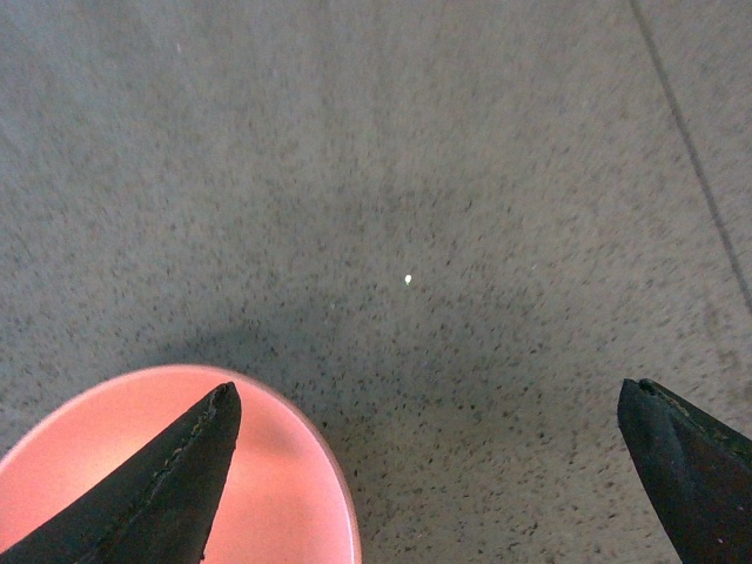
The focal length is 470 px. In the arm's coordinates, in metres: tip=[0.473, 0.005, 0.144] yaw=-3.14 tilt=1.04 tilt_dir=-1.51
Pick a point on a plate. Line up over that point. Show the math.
Plate: pixel (286, 510)
Going straight down, the gripper lands at: (415, 470)
Offset right in the picture ≈ -0.055 m
Offset up in the picture ≈ -0.017 m
Picture right, in the arm's axes = (cos(yaw), sin(yaw)) = (cos(-3.14), sin(-3.14)) = (-1.000, -0.002)
Picture up, in the arm's axes = (-sin(yaw), cos(yaw)) = (0.002, -1.000)
Move = offset right × picture right + offset up × picture up = -0.055 × (-1.000, -0.002) + (-0.017) × (0.002, -1.000) = (0.055, 0.017) m
Goal = tip + move = (0.473, 0.005) + (0.055, 0.017) = (0.528, 0.022) m
Length of the move = √(0.055² + 0.017²) = 0.058 m
Lined up before moving (within 0.02 m)? 0.058 ≥ 0.02, so no
